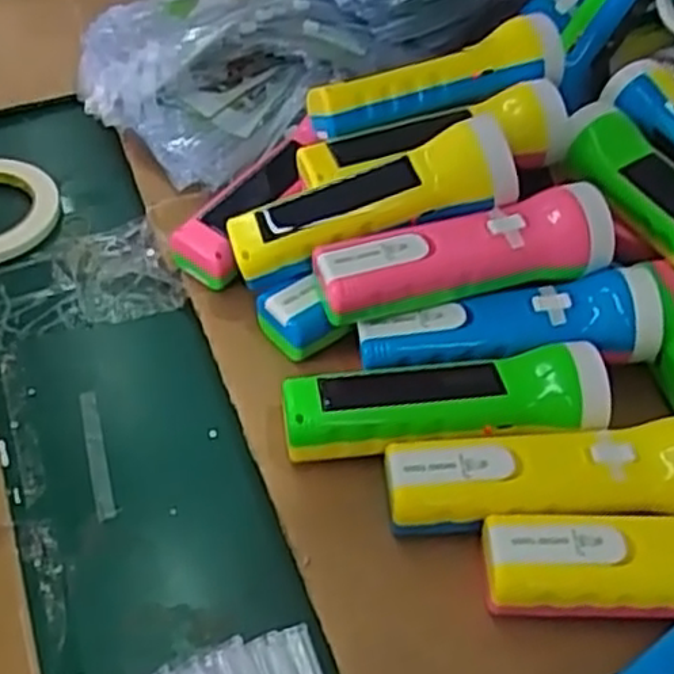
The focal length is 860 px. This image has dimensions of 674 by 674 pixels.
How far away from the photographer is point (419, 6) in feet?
2.032

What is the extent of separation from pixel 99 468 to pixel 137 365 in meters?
0.068

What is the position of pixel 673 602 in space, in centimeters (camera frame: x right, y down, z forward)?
(14.4, 11.4, 37.1)

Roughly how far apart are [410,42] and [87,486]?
0.392 meters

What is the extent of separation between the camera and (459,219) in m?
0.477

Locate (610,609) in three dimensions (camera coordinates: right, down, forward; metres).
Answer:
(0.120, 0.119, 0.377)

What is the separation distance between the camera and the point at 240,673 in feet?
1.237

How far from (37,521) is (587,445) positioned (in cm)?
28.3

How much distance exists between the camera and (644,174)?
0.521 m

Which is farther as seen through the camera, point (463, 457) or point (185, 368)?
point (185, 368)

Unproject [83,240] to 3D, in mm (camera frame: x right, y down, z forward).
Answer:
(-171, -65, 580)

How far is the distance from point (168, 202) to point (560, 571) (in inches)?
13.81

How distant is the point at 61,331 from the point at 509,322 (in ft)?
0.902

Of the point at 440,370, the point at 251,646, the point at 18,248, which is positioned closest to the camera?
the point at 251,646

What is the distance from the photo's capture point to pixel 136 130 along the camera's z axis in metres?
0.591

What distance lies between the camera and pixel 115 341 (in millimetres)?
527

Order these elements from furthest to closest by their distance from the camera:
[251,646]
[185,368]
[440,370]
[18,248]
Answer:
1. [18,248]
2. [185,368]
3. [440,370]
4. [251,646]

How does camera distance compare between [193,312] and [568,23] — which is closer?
[193,312]

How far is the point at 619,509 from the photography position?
399mm

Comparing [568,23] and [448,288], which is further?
[568,23]

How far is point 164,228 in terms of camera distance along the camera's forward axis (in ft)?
1.871

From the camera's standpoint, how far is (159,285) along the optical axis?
0.549 metres

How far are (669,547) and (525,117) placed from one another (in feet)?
0.865
